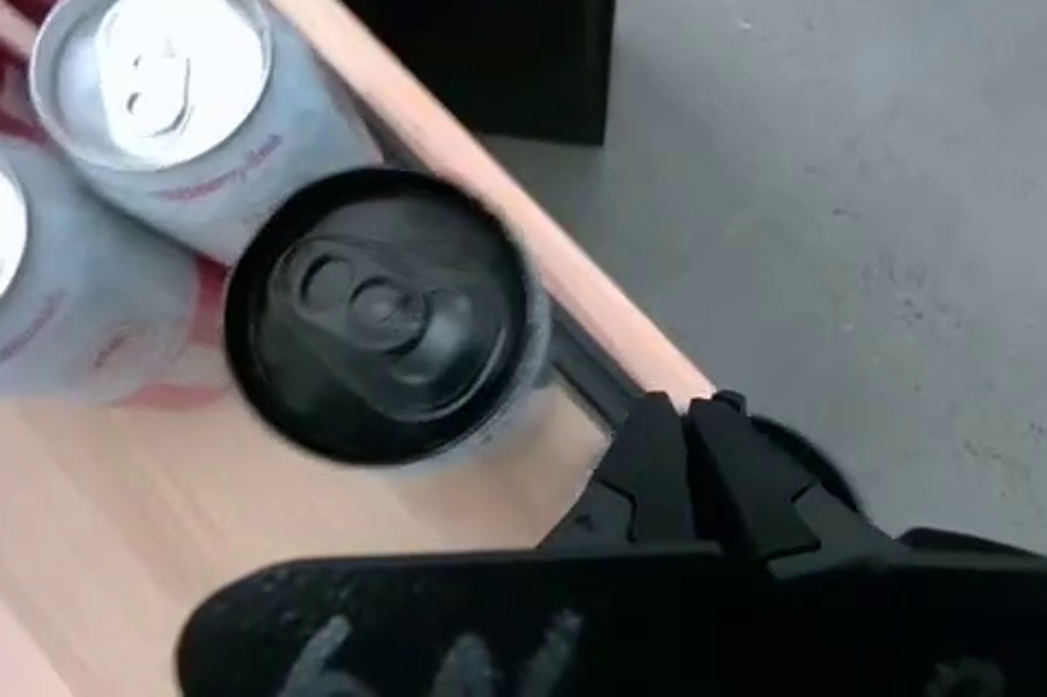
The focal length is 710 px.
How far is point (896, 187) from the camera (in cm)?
125.1
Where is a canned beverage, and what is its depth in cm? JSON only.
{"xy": [64, 303], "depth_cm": 16.6}
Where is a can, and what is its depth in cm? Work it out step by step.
Location: (196, 108)
Edges: (93, 181), (288, 25)
Size in pixels = sqrt((288 - 93)**2 + (181 - 25)**2) = 250 px
Actual size ~ 5.9 cm
Distance = focal length * actual size / size in pixels = 710 * 5.9 / 250 = 16.8 cm
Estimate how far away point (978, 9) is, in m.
1.345
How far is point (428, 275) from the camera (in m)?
0.123
